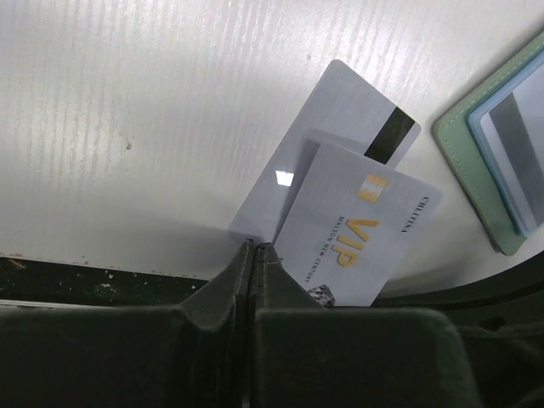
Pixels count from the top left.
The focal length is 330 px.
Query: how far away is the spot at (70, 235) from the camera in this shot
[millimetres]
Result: 127
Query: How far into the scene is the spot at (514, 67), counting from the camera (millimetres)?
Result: 140
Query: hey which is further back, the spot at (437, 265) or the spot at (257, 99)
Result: spot at (437, 265)
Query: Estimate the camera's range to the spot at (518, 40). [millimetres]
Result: 143
